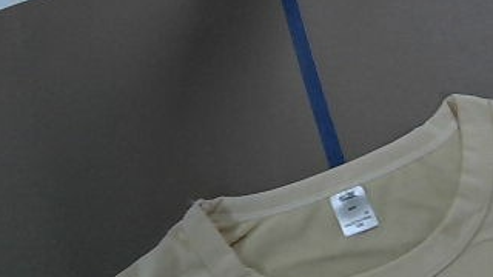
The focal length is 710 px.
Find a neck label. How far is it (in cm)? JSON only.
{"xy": [358, 213], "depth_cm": 41.3}
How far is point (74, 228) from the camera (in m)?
0.454
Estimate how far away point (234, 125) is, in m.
0.455
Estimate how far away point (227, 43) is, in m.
0.480
